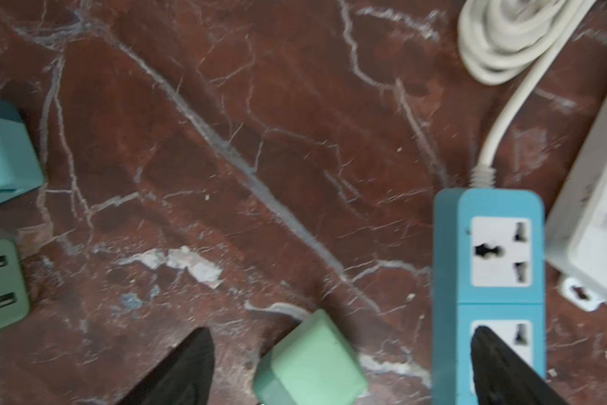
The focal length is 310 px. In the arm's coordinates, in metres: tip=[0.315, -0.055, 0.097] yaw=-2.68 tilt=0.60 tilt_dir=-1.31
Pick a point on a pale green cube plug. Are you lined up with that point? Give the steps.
Pale green cube plug: at (309, 376)
Where the gripper would land if it went straight down: (319, 282)
Offset right in the image ≈ -0.007 m
Offset up in the image ≈ -0.038 m
Image right, in the arm's axes = (cos(yaw), sin(yaw)) = (cos(-2.68), sin(-2.68)) = (-0.895, -0.445)
Image up, in the arm's axes = (-sin(yaw), cos(yaw)) = (0.445, -0.895)
Move = offset right × image right + offset up × image up = -0.007 × (-0.895, -0.445) + (-0.038) × (0.445, -0.895) = (-0.011, 0.037) m
New position = tip + move = (0.315, -0.055) + (-0.011, 0.037) = (0.304, -0.018) m
Length of the move = √((-0.011)² + 0.037²) = 0.039 m
Lined up (within 0.02 m)? 0.039 ≥ 0.02, so no
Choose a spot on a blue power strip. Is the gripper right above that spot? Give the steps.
Blue power strip: at (489, 277)
Where the gripper would land if it went straight down: (319, 282)
Offset right in the image ≈ 0.087 m
Offset up in the image ≈ 0.006 m
Image right, in the arm's axes = (cos(yaw), sin(yaw)) = (cos(-2.68), sin(-2.68)) = (-0.895, -0.445)
Image up, in the arm's axes = (-sin(yaw), cos(yaw)) = (0.445, -0.895)
Move = offset right × image right + offset up × image up = 0.087 × (-0.895, -0.445) + 0.006 × (0.445, -0.895) = (-0.075, -0.044) m
New position = tip + move = (0.315, -0.055) + (-0.075, -0.044) = (0.240, -0.099) m
Length of the move = √((-0.075)² + (-0.044)²) = 0.087 m
Lined up (within 0.02 m)? 0.087 ≥ 0.02, so no
